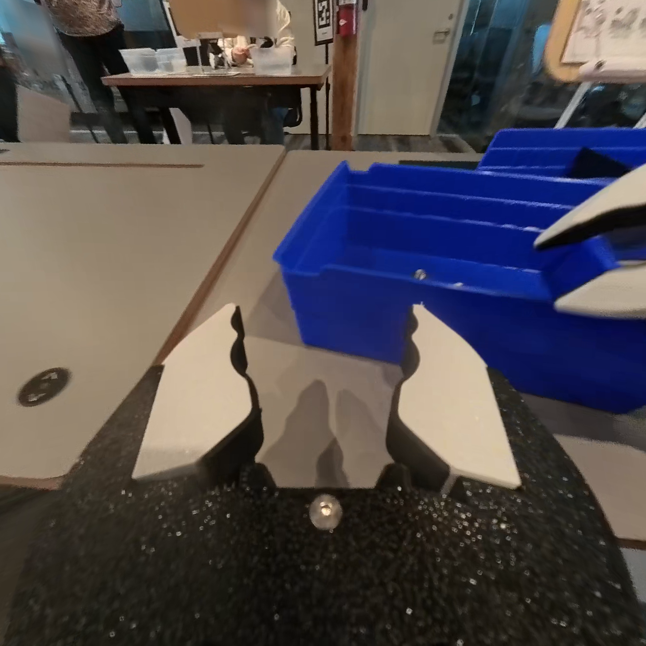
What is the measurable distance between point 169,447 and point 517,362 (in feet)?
0.721

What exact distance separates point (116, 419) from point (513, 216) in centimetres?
38.3

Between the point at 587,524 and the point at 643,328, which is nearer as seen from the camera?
the point at 587,524

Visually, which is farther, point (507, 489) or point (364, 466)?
point (364, 466)

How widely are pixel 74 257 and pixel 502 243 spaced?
1.745 feet

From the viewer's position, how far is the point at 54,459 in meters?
0.180

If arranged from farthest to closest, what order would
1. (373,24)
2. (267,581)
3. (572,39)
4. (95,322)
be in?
(373,24) → (572,39) → (95,322) → (267,581)

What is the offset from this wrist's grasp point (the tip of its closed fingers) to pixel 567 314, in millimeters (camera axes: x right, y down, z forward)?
(138, 4, 10)

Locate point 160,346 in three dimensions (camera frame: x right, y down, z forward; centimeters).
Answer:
(-14.7, 2.1, 24.5)

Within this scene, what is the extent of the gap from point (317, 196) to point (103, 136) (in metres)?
4.866

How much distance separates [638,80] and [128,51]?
2.158 meters

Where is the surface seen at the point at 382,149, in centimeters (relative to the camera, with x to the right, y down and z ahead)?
(66.6, -193.7, 302.1)

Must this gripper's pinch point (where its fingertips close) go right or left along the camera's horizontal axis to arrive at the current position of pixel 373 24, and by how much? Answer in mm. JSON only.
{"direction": "right", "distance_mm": 511}

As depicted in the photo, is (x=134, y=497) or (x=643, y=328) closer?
(x=134, y=497)

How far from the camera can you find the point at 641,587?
0.576 feet

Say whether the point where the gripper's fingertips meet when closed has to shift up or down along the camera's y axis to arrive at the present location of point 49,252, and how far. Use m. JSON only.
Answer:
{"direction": "up", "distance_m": 0.084}

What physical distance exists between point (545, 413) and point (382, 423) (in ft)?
0.426

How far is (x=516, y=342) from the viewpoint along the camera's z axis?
181 mm

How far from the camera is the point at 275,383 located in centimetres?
23.3

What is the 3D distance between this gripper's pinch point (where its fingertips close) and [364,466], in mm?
121

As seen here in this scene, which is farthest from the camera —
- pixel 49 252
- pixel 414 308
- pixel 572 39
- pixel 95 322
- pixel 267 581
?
pixel 572 39

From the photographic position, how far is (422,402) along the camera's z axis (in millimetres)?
76

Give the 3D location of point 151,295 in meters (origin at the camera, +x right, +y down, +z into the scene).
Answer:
(-0.187, -0.030, 0.295)

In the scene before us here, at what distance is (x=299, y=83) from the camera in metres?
1.408

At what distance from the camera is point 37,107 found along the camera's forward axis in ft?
6.846

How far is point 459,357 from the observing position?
3.63 inches

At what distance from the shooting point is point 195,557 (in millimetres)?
44
